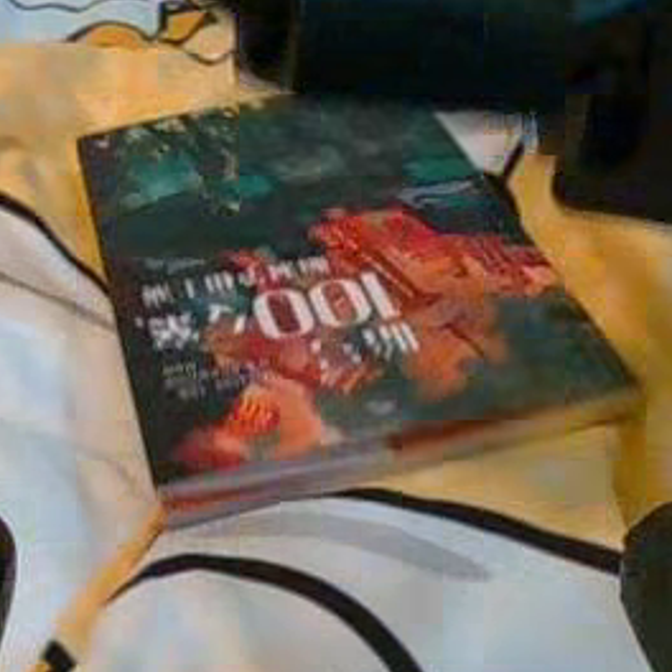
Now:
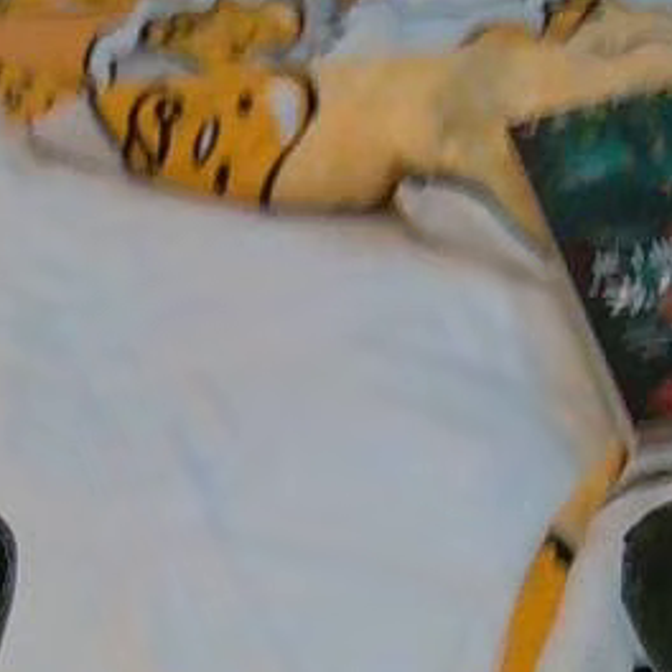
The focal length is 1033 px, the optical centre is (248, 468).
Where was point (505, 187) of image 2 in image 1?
[66, 206]
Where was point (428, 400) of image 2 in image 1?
out of view
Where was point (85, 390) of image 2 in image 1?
out of view
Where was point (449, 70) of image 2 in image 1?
[22, 67]
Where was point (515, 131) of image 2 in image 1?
[85, 142]
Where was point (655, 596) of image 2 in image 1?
on the gripper
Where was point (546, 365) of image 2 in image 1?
[89, 416]
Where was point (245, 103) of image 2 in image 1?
out of view
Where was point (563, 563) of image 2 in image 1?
out of view
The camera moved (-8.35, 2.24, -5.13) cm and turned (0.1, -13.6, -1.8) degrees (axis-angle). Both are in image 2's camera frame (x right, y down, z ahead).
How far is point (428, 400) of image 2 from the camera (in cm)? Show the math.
Match in image 1: out of view, so can't triangulate
Depth ≈ 38.5 cm
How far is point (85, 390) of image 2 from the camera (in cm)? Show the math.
Match in image 1: out of view, so can't triangulate
Depth ≈ 42.2 cm
